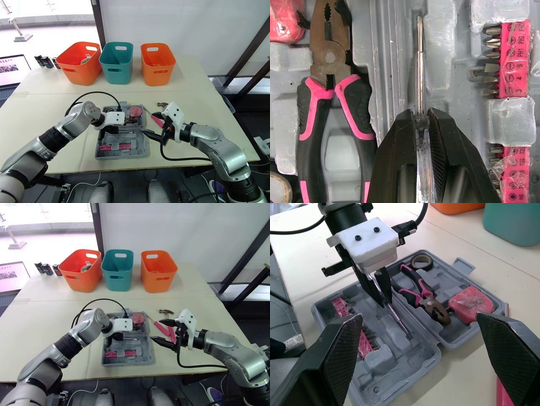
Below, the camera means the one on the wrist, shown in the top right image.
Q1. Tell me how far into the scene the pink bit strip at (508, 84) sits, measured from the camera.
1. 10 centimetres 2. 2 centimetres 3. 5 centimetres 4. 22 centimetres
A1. 1

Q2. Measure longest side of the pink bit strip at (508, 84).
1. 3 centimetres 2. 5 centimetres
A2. 2

